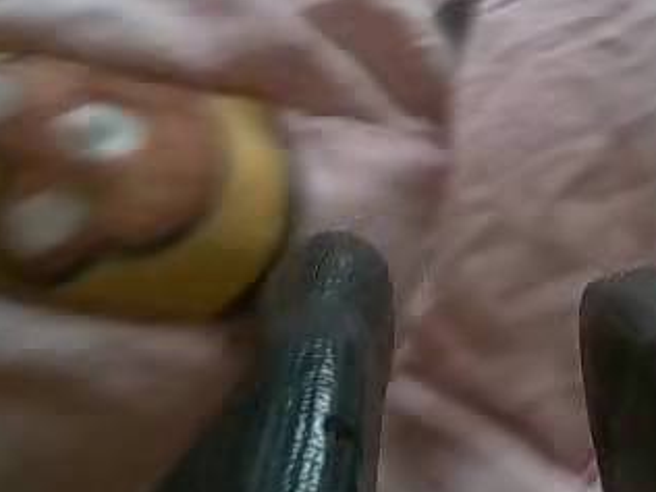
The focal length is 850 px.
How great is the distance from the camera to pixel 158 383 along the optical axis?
0.140 meters

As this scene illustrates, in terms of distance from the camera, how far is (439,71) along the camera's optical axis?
17.6 cm

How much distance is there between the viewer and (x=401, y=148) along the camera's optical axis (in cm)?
16.9

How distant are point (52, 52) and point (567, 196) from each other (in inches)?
3.82

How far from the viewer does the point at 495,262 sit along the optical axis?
148 mm

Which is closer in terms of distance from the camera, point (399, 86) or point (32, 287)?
point (32, 287)

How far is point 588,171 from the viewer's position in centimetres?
15.5

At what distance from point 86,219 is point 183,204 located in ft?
0.052

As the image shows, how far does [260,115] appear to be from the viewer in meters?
0.163

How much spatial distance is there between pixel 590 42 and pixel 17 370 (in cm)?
12.4

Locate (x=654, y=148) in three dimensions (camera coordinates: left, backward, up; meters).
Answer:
(-0.063, -0.156, 0.019)

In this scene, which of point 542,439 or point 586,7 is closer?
point 542,439

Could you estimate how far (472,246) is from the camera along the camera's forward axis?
5.90 inches

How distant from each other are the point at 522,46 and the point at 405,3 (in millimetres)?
28

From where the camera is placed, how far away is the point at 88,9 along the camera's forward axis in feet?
0.536

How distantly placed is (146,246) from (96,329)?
0.051ft

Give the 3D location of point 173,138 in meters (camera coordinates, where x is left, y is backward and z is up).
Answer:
(0.027, -0.152, 0.019)

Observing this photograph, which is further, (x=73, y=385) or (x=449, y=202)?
(x=449, y=202)

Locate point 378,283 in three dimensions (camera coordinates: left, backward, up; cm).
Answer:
(-0.6, -10.5, -0.5)

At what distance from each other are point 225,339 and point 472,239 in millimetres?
47

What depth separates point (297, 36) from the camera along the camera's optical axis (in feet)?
0.564
